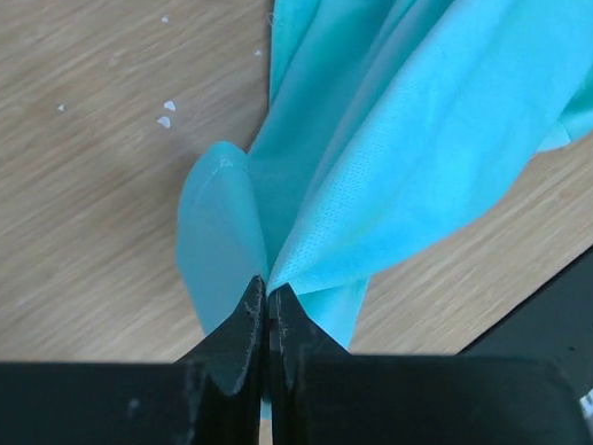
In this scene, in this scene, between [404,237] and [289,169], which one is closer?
[404,237]

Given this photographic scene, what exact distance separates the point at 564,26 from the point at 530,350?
240 millimetres

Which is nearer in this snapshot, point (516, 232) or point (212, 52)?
point (212, 52)

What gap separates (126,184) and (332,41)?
15.8cm

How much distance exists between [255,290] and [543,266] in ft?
1.046

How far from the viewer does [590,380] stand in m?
0.384

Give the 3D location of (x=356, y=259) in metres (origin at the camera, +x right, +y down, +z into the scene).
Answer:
(0.026, 0.017, 0.202)

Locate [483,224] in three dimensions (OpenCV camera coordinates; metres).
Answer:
(0.142, 0.001, 0.346)

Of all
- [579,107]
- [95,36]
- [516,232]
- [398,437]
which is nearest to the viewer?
[398,437]

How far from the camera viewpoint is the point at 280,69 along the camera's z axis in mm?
287

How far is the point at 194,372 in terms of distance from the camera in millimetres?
34

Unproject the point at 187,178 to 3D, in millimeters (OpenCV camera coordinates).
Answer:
(-67, -27, 276)

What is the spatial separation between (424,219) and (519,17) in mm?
135

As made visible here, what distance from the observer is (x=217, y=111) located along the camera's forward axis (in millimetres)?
283

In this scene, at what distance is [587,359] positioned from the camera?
382 millimetres

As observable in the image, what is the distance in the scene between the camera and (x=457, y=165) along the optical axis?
251 millimetres

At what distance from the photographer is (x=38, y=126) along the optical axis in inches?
10.03

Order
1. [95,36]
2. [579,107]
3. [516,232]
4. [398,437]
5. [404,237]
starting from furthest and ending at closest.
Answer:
[516,232] → [579,107] → [95,36] → [404,237] → [398,437]

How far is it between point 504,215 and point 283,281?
10.26 inches

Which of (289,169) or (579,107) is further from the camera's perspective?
(579,107)

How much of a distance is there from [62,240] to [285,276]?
0.581 feet

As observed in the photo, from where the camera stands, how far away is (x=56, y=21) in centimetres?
25.3

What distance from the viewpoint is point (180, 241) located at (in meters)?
0.265
